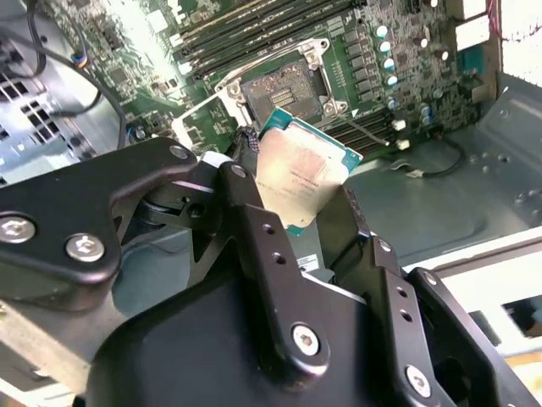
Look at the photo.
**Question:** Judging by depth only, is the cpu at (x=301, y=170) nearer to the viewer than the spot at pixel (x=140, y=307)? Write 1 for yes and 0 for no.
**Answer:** 1

